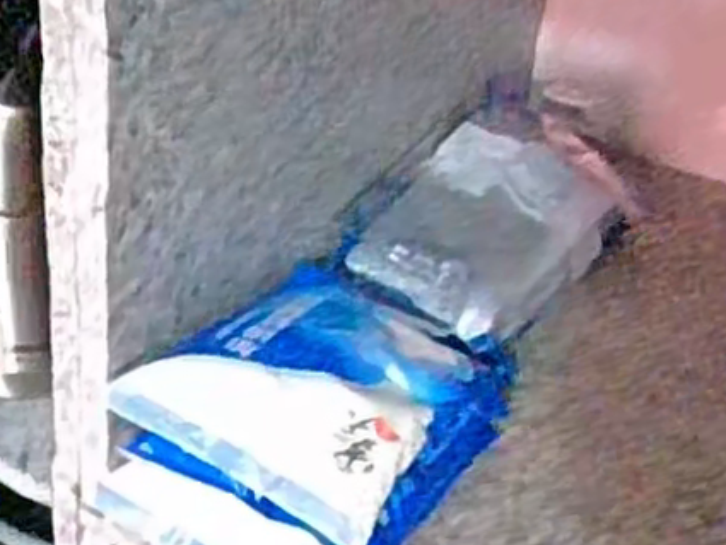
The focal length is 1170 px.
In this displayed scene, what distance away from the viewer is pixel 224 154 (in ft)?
1.661

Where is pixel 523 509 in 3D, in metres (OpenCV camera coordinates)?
(0.077, 0.114, 0.568)

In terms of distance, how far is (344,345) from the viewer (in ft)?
1.702

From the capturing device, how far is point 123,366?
47.9 cm

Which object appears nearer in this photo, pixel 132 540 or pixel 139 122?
pixel 139 122

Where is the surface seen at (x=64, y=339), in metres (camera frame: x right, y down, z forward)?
(-0.124, 0.028, 0.481)

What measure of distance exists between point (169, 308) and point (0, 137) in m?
0.111

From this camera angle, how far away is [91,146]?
1.384ft

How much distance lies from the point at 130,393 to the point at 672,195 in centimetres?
43.1

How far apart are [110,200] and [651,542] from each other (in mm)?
289

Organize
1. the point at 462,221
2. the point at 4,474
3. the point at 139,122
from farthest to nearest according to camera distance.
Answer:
the point at 462,221 → the point at 4,474 → the point at 139,122

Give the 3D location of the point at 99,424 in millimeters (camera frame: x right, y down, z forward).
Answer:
(-112, 65, 495)

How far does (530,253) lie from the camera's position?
2.117ft

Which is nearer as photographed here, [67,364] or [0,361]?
[67,364]

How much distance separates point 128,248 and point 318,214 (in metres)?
0.166

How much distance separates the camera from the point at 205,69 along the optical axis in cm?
46.6

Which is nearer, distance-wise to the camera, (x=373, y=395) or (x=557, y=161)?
(x=373, y=395)

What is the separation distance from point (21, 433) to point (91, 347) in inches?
3.78

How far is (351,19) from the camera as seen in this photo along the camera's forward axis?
22.17 inches

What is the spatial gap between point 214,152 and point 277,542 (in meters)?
0.166

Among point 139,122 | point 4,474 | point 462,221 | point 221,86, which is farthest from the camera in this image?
point 462,221

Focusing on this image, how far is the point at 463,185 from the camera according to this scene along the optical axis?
0.678m

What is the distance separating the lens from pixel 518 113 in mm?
751
